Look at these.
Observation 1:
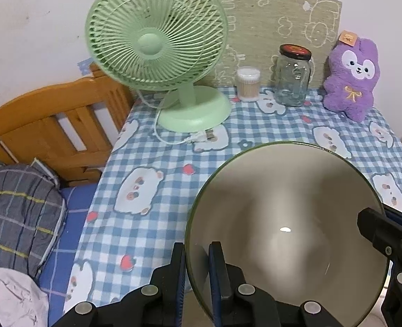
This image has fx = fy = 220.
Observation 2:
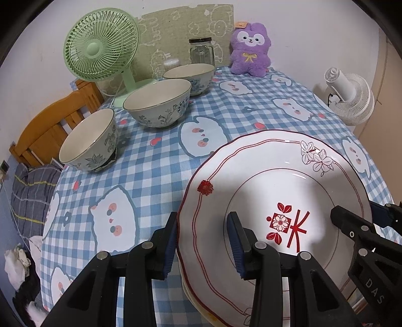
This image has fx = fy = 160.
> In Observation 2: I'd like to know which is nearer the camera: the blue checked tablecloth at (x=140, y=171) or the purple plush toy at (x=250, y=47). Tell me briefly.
The blue checked tablecloth is in front.
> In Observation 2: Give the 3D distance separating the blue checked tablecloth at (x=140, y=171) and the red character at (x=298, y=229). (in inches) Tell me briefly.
~8.5 in
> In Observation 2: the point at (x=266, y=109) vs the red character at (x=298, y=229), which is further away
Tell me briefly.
The point at (x=266, y=109) lies farther out.
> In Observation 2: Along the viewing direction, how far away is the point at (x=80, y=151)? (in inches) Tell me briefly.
8.7 in or so.
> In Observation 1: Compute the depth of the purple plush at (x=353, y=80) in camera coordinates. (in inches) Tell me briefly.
Maybe 15.1 in.
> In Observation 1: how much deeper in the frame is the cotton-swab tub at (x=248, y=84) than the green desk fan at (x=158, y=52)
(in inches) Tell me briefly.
By about 7.4 in.
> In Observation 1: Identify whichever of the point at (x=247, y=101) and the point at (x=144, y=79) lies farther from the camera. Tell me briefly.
The point at (x=247, y=101), I'd say.
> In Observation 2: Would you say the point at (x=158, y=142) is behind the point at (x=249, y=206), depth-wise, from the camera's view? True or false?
True.
